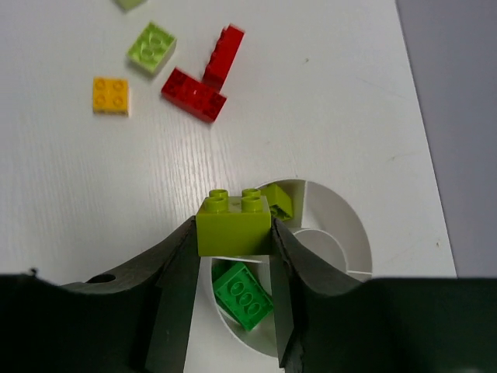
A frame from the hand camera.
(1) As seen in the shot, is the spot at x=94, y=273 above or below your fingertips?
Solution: Below.
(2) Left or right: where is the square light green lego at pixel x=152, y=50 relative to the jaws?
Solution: Left.
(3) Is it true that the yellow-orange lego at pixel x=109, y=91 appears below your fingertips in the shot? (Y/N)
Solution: N.
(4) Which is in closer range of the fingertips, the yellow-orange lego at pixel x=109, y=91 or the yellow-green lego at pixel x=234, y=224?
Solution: The yellow-green lego.
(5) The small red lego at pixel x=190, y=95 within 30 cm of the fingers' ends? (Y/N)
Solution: Y.
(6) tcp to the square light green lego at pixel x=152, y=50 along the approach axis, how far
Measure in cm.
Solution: About 23.0 cm.
